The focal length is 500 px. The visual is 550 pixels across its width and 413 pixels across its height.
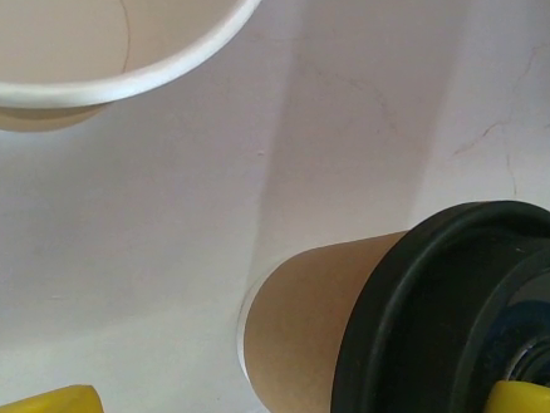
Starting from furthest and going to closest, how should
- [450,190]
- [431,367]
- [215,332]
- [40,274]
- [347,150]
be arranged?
[450,190] → [347,150] → [215,332] → [40,274] → [431,367]

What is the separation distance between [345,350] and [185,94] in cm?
11.1

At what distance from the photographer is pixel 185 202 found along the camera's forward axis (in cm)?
16.9

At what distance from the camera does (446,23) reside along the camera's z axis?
22.6cm

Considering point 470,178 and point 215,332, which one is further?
point 470,178

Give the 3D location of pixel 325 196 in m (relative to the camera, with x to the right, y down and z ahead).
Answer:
(0.020, -0.004, 0.193)

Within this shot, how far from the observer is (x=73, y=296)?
152 mm

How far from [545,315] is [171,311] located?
0.11 metres

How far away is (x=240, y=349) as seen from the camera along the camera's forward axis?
0.17 meters

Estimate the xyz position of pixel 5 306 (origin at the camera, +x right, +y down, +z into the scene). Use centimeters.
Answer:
(-7.9, 2.9, 14.4)

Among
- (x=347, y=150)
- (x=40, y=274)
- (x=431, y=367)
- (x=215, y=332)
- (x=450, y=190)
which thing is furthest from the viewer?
(x=450, y=190)

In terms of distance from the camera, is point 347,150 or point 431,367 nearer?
point 431,367

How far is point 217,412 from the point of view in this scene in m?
0.17

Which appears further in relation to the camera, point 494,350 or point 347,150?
point 347,150

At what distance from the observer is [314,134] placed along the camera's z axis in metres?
0.19

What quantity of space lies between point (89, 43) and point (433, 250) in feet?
0.41

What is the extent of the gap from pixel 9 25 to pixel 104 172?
5.0cm

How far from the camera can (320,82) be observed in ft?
0.64

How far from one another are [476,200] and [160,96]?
0.15 meters

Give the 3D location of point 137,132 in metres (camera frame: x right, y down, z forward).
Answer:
(-0.045, -0.024, 0.163)

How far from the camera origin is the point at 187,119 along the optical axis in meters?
0.17

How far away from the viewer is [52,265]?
150mm

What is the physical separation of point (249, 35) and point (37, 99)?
0.13 m
